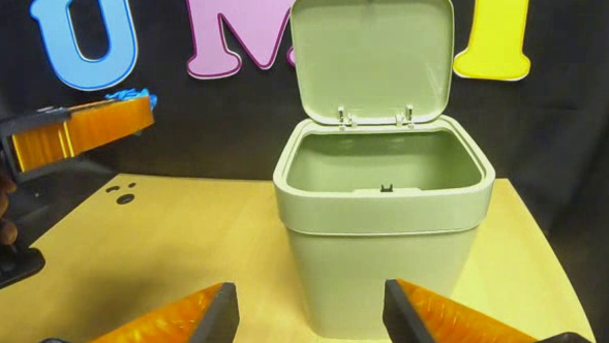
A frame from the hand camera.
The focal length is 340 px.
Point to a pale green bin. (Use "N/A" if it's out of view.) [379, 220]
